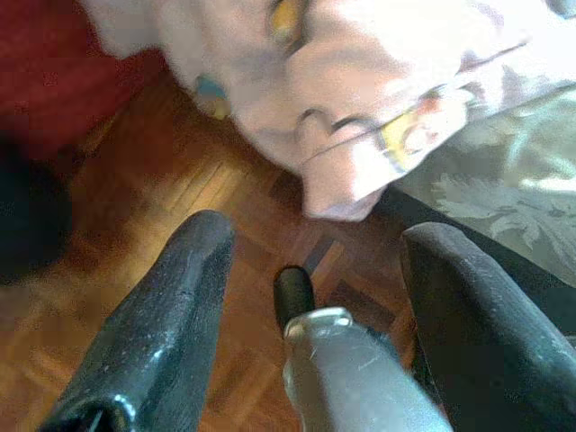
Operator: How far away does the wood floor seen at [161, 225] sit from the point where this was shot? Use cm. Round it.
Robot: Somewhere near 65cm.
Operator: Tell me the distance from the camera to the surface at [460, 311]. Use cm. Round it.
Robot: It's roughly 7cm from the lens.
Operator: Determine whether the surface at [216, 329] is positioned farther from the camera than the surface at [511, 172].
Robot: No
Operator: camera to the surface at [282, 230] distance pls
Use cm. Round it.
Robot: About 65cm.
Operator: Report the depth value at the surface at [92, 246]. Use cm. Round it.
Robot: Maybe 65cm.
Operator: What depth does the camera see the surface at [516, 97] at? Use cm. Round it.
Robot: About 24cm from the camera.
Operator: Can you tell how far the surface at [127, 36] is from the camera? Use cm. Round it.
Robot: About 40cm.
